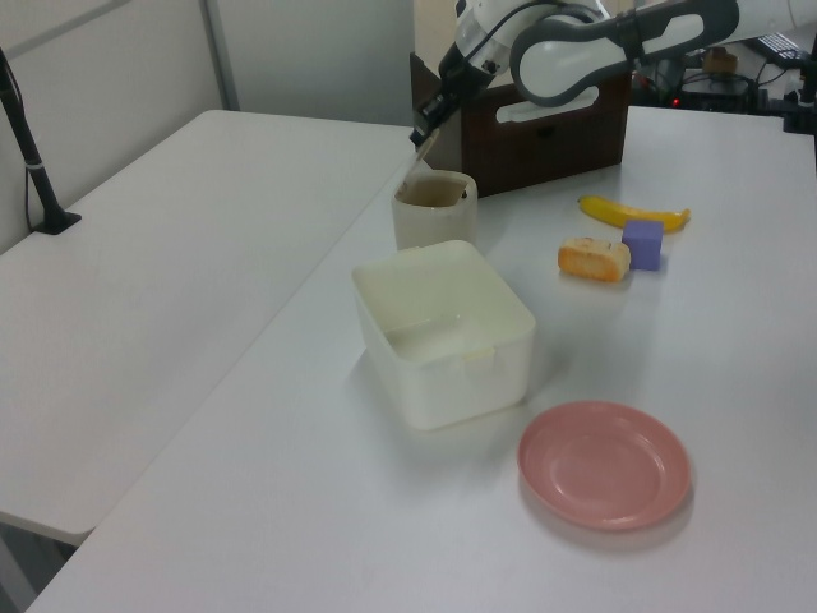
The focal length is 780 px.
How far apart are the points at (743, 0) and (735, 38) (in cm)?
4.5
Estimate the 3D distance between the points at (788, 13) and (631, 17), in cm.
16.5
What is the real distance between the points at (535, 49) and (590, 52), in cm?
6.4
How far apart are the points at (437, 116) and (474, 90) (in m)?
0.083
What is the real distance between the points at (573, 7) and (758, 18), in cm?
22.2
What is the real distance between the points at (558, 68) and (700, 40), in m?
0.156
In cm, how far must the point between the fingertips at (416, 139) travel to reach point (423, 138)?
2.0
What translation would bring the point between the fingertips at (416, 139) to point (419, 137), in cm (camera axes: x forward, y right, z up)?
-2.3, 0.4, -0.1
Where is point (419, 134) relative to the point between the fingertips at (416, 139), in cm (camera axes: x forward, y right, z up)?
-2.5, 0.4, 0.2
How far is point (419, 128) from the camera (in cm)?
117.9
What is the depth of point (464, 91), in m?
1.088
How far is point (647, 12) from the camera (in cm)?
86.4
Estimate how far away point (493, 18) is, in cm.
100.3
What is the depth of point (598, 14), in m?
0.974
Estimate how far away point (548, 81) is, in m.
0.923
